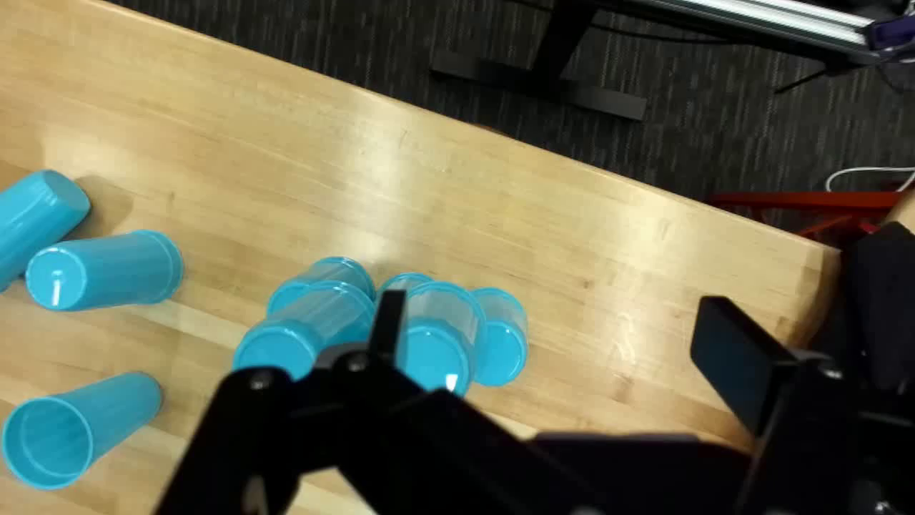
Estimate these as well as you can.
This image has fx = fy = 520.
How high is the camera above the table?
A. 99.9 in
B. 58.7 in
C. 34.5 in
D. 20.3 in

D.

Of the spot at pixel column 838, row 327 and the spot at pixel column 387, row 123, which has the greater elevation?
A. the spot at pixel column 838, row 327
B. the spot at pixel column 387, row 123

A.

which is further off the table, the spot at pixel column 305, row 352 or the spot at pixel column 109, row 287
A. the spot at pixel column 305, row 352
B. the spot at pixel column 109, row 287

A.

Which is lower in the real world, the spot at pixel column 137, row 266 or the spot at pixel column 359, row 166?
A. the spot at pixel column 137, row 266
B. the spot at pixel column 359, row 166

B.

